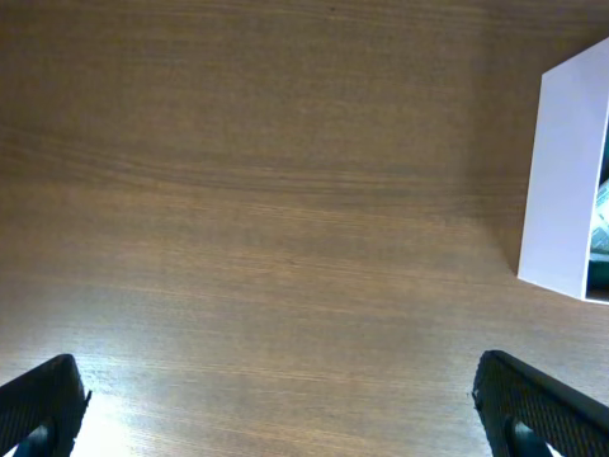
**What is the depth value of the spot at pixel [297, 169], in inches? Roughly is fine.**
16

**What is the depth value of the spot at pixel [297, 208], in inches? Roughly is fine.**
16

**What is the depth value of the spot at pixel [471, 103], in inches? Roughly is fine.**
15

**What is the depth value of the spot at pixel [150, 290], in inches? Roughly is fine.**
16

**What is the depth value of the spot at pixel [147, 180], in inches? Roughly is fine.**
16

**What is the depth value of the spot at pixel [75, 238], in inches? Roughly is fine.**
16

